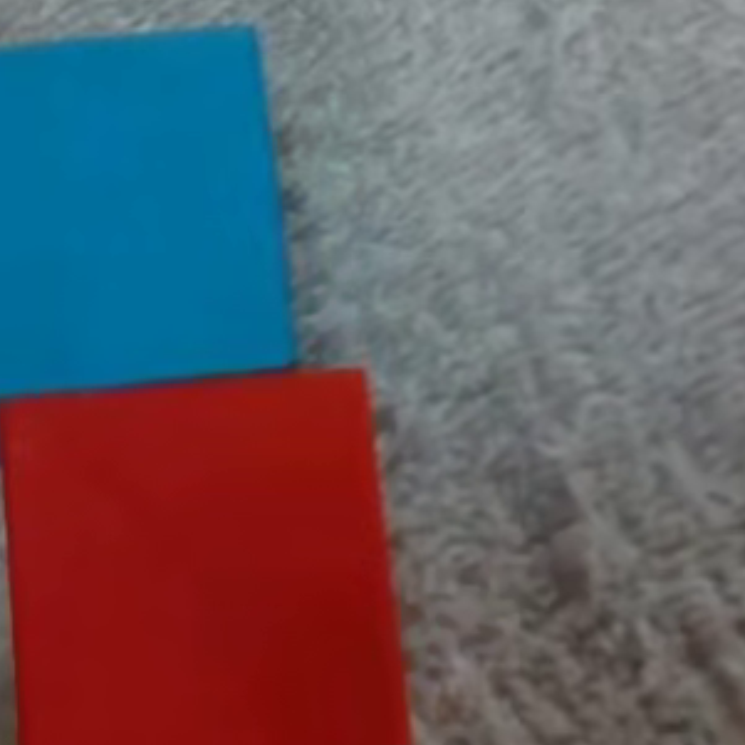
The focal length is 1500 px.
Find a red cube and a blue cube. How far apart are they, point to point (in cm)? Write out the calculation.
Red cube: at (206, 602), depth ≈ 15.0 cm
Blue cube: at (97, 199), depth ≈ 16.2 cm
Difference across the image ≈ 4.3 cm
Depth difference = 16.2 - 15.0 = 1.2 cm
Straight-line distance = √(difference across the image² + depth difference²) = √(4.3² + 1.2²) = 4.5 cm
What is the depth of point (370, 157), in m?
0.20
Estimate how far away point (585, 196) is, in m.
0.20
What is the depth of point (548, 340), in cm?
19.8
